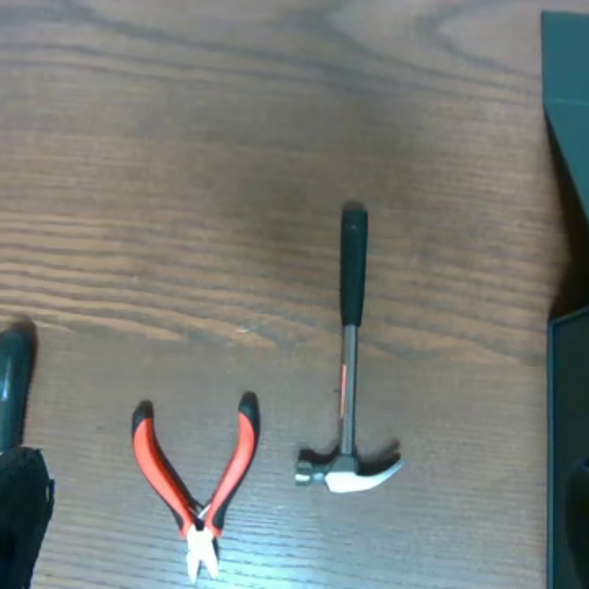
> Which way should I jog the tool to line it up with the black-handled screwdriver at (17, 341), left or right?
Left.
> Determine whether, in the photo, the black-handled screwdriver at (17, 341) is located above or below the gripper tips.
Above.
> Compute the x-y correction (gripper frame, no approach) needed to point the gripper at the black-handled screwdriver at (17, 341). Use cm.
Left: 18.4 centimeters, down: 10.1 centimeters.
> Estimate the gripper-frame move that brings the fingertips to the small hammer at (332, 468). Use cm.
Right: 1.5 centimeters, down: 16.6 centimeters, forward: 17.4 centimeters.
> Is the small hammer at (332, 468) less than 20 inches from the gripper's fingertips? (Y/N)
Y.
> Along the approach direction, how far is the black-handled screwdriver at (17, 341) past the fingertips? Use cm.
21.5 centimeters.
